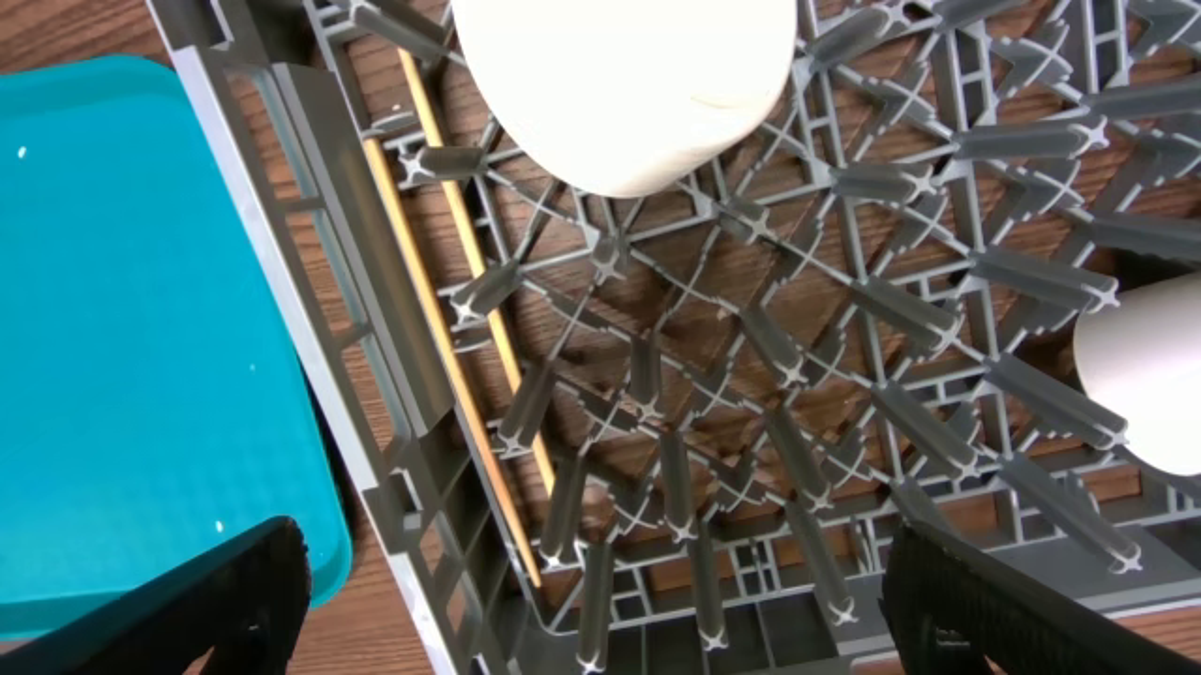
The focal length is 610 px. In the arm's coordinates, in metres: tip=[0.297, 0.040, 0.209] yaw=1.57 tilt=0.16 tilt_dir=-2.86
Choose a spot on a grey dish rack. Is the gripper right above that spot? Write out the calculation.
Grey dish rack: at (774, 617)
Spot straight below the gripper: (617, 289)
Error right in the picture ~ 0.085 m
Error up in the picture ~ -0.168 m
Picture right, in the arm's axes = (cos(yaw), sin(yaw)) = (cos(1.57), sin(1.57)) = (0.001, 1.000)
Picture up, in the arm's axes = (-sin(yaw), cos(yaw)) = (-1.000, 0.001)
Move = error right * picture right + error up * picture up = 0.085 * (0.001, 1.000) + (-0.168) * (-1.000, 0.001) = (0.168, 0.085) m
New position = tip + move = (0.297, 0.040) + (0.168, 0.085) = (0.465, 0.125) m
Distance to move = sqrt(0.168**2 + 0.085**2) = 0.188 m
Lined up (within 0.02 m)? 0.188 >= 0.02, so no
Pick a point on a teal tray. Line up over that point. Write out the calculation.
Teal tray: at (160, 434)
Spot straight below the gripper: (617, 289)
Error right in the picture ~ -0.260 m
Error up in the picture ~ -0.089 m
Picture right, in the arm's axes = (cos(yaw), sin(yaw)) = (cos(1.57), sin(1.57)) = (0.001, 1.000)
Picture up, in the arm's axes = (-sin(yaw), cos(yaw)) = (-1.000, 0.001)
Move = error right * picture right + error up * picture up = -0.260 * (0.001, 1.000) + (-0.089) * (-1.000, 0.001) = (0.089, -0.260) m
New position = tip + move = (0.297, 0.040) + (0.089, -0.260) = (0.386, -0.220) m
Distance to move = sqrt(0.089**2 + (-0.260)**2) = 0.275 m
Lined up to begin with (within 0.02 m)? 0.275 >= 0.02, so no
